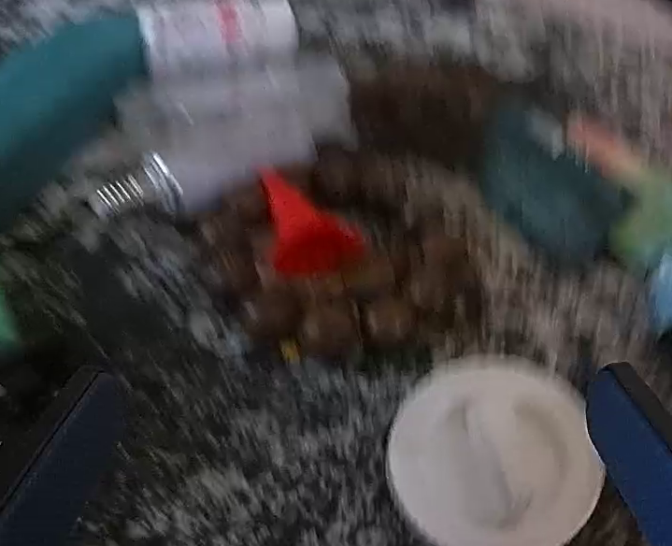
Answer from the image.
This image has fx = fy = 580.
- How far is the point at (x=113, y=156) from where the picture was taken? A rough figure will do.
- 10 inches
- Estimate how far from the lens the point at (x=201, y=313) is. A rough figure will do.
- 8 inches
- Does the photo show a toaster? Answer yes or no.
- No
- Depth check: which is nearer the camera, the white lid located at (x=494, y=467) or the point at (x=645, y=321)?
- The white lid located at (x=494, y=467)
